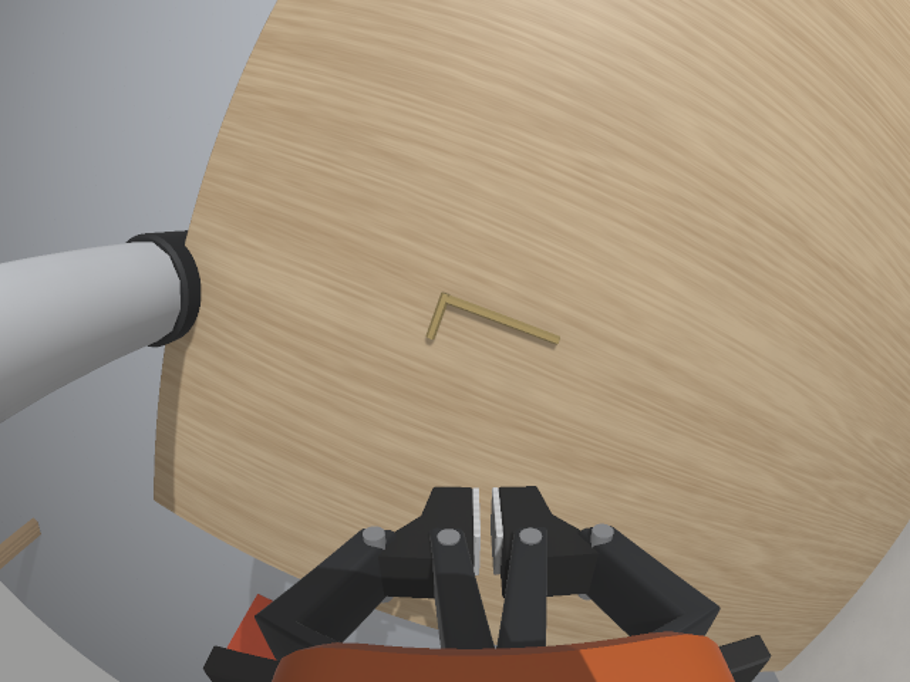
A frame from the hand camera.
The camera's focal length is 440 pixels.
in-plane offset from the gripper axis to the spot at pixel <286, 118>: left: 0.128 meters, then up: 0.141 meters
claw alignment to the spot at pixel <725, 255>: right: 0.180 meters, then up: 0.051 meters
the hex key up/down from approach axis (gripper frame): up: 0.004 meters
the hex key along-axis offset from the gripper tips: 0.186 meters
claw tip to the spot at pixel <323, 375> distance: 0.225 meters
